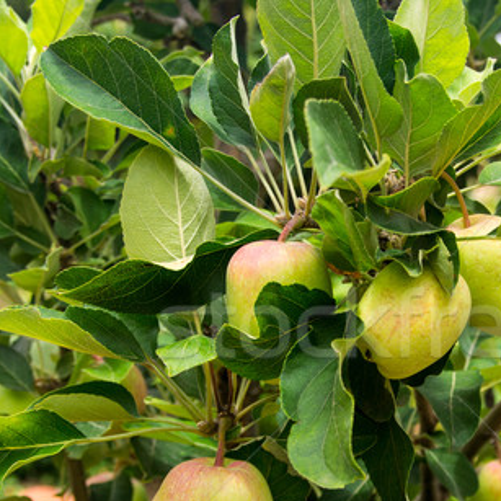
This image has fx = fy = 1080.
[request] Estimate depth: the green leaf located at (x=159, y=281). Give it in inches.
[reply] About 20.0 inches
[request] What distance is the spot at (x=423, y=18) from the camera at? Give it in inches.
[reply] About 21.2 inches
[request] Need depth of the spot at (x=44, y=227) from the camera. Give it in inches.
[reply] About 29.1 inches
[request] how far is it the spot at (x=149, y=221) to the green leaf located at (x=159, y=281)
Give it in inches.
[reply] About 1.6 inches
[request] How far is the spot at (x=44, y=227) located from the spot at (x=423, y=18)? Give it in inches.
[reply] About 13.1 inches
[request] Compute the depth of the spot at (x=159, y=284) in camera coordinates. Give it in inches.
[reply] About 20.1 inches
